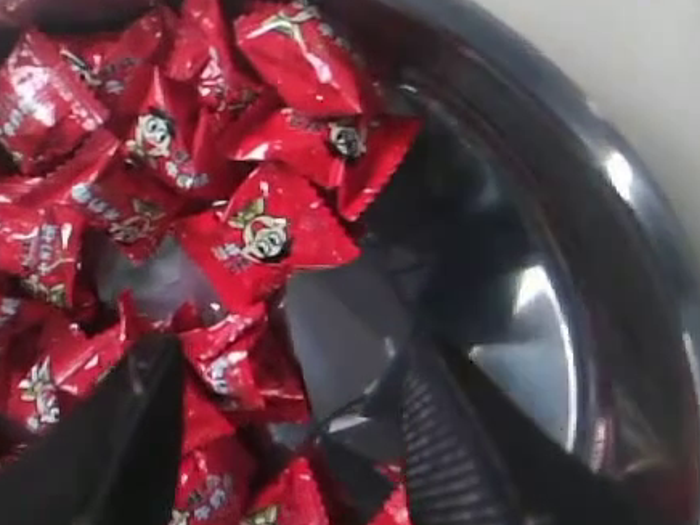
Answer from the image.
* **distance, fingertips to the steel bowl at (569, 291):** 10.0 cm.
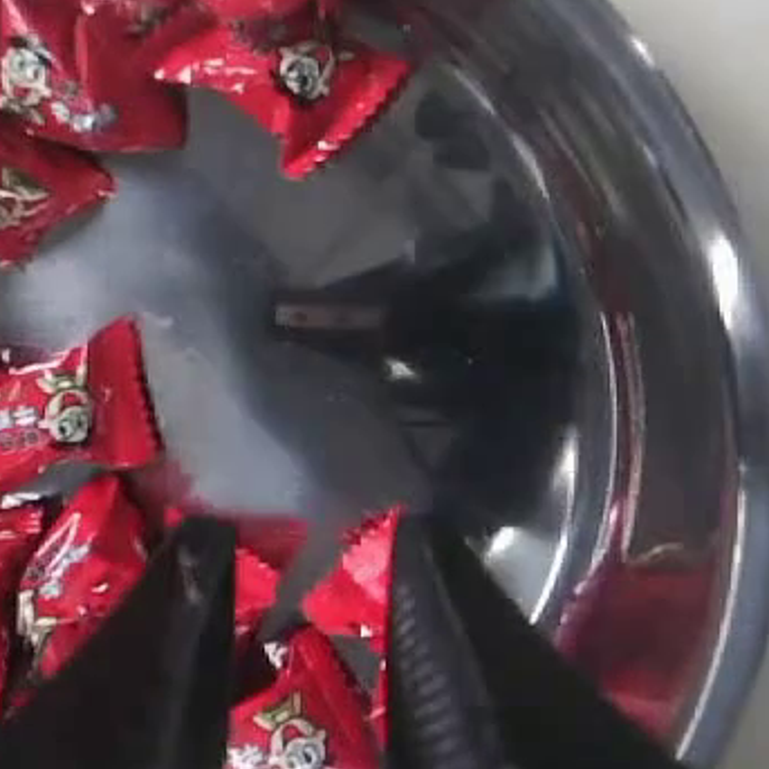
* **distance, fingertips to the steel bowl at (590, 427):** 9.9 cm.
